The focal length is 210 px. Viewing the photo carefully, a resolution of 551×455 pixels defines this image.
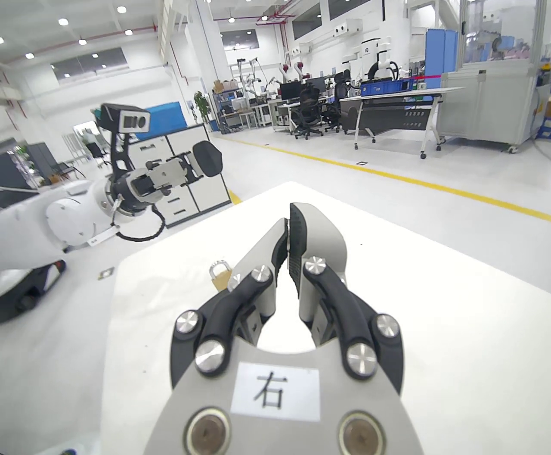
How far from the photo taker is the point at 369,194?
1933mm

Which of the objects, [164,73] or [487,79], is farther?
[164,73]

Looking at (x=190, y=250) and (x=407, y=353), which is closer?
(x=407, y=353)

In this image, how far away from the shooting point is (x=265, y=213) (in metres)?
0.616

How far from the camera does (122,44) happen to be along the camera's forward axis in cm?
484.9

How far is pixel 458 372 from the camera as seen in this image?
20.2 cm

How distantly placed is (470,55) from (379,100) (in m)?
1.052

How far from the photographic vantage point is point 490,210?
1.342 meters

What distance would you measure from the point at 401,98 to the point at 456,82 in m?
0.593

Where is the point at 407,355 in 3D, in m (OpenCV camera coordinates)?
(0.153, 0.166, 0.231)

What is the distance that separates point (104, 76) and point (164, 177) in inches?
278.34

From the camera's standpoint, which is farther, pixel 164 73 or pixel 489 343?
pixel 164 73

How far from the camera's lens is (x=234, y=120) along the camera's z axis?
6033 mm

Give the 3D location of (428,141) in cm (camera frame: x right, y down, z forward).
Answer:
(207.0, -101.4, 277.4)

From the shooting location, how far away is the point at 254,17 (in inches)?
219.91

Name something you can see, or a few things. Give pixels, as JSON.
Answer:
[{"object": "padlock", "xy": [218, 273]}]

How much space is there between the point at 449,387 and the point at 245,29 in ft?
25.745

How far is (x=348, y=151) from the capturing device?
3.184 m
